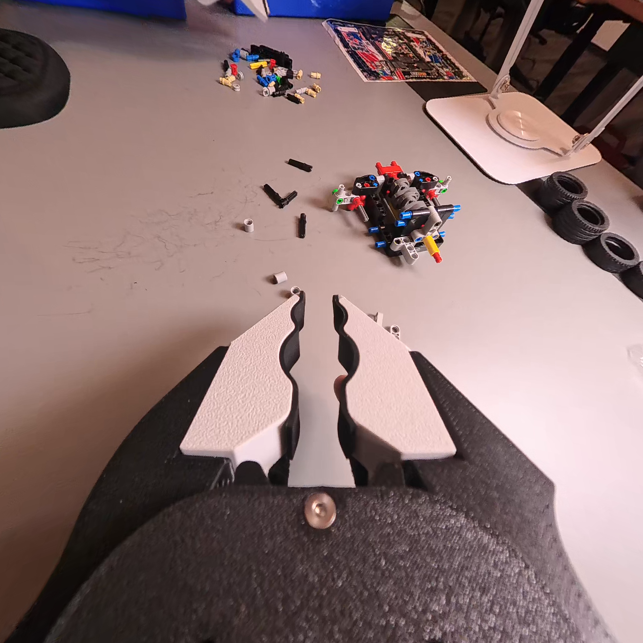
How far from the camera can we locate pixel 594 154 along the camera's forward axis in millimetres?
374

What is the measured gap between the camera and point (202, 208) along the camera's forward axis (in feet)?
0.73

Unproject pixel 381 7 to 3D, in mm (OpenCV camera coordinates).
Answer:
(99, -521, 447)

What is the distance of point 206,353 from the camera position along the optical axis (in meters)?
0.17

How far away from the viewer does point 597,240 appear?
273 millimetres

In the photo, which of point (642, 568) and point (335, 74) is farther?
point (335, 74)

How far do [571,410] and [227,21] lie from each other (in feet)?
1.96

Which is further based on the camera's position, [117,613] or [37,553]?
[37,553]

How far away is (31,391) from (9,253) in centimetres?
10.2

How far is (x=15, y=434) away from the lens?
0.455 feet

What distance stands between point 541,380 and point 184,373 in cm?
25.4

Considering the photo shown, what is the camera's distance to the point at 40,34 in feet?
0.95

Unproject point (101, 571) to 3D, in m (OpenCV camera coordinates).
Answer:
(-0.035, 0.040, 0.043)

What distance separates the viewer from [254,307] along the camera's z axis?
0.632ft

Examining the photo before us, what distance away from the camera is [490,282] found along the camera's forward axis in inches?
9.46

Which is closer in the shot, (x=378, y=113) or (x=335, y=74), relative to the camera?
(x=378, y=113)

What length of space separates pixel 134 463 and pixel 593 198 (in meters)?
0.50
